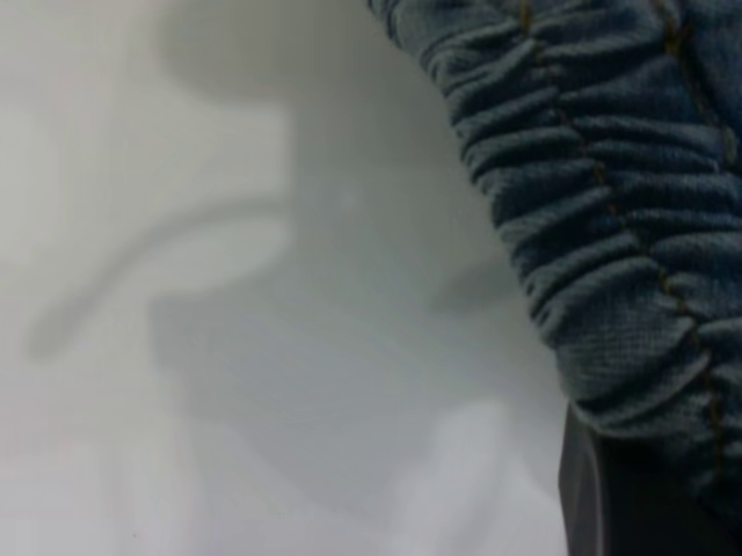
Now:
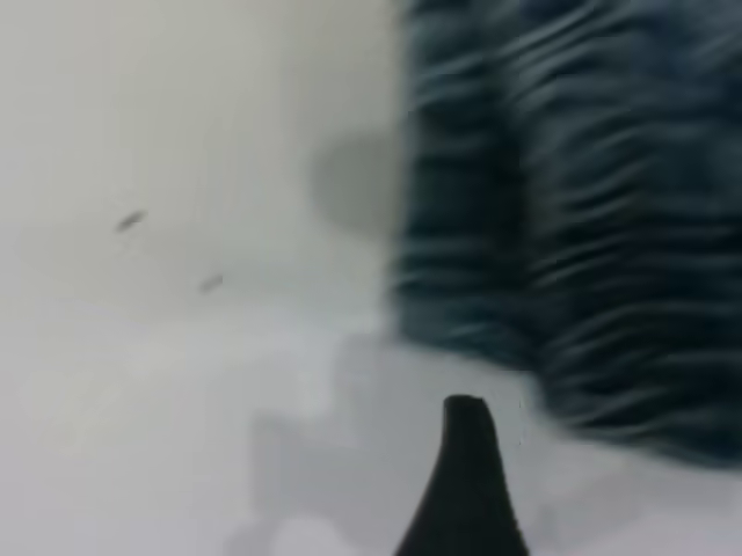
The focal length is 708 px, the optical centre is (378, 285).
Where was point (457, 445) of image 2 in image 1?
on the gripper
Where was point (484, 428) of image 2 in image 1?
on the gripper
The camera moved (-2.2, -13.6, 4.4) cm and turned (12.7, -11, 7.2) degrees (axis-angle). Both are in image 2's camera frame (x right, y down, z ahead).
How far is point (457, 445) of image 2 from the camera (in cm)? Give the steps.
Same point in image 1: it moves with the camera, so can't triangulate
Depth ≈ 10.7 cm
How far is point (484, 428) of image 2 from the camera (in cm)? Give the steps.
Same point in image 1: it moves with the camera, so can't triangulate
Depth ≈ 11.3 cm
